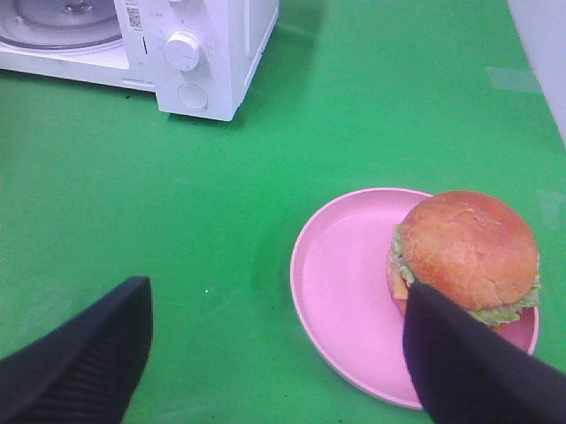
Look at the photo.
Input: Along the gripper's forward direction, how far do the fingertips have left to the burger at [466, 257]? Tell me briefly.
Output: I'd say 0.154 meters.
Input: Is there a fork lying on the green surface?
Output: No, there is no fork on the green surface.
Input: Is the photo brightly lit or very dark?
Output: Brightly lit
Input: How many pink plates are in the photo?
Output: One pink plate
